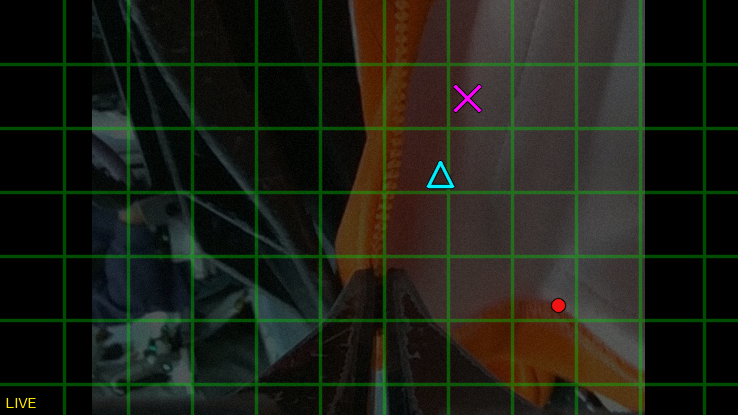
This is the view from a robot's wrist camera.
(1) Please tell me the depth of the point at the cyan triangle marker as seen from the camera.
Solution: 17.4 centimeters
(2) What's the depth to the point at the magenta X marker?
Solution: 16.8 centimeters
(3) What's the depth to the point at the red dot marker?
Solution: 18.5 centimeters
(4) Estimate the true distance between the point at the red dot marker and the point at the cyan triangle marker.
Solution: 5.5 centimeters
